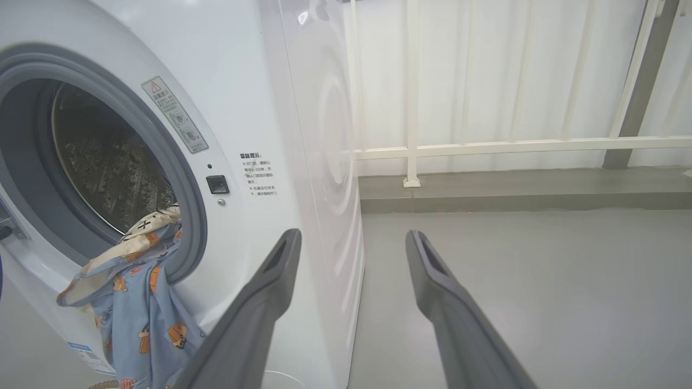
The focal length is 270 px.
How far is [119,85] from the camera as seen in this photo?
0.267 m

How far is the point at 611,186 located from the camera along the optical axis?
101.0cm

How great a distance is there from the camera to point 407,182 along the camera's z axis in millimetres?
1243

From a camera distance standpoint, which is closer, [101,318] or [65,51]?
[65,51]

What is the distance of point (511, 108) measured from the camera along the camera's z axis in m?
1.048

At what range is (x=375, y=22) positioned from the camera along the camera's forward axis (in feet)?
3.216

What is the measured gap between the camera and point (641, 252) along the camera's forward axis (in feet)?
2.483

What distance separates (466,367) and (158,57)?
0.312 metres

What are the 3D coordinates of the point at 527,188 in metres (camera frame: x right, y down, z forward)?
(0.744, -0.107, 1.072)

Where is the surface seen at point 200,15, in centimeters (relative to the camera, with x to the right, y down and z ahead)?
(-11.7, -16.2, 20.9)

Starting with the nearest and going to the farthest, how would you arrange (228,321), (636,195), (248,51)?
1. (228,321)
2. (248,51)
3. (636,195)

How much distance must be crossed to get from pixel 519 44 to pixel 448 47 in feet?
0.815

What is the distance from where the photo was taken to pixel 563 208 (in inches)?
40.00

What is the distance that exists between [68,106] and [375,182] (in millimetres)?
1089

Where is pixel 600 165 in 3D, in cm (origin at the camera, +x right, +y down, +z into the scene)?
(114.2, -22.2, 114.9)

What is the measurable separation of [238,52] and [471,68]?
1.044m

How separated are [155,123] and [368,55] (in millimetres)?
966

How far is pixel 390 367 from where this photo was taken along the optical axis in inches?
22.27

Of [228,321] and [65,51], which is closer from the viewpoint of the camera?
[228,321]

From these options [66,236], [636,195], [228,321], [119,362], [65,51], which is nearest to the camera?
[228,321]

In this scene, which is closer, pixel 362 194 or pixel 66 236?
pixel 66 236

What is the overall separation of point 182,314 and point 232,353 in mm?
423

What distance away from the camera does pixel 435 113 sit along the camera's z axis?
43.40 inches
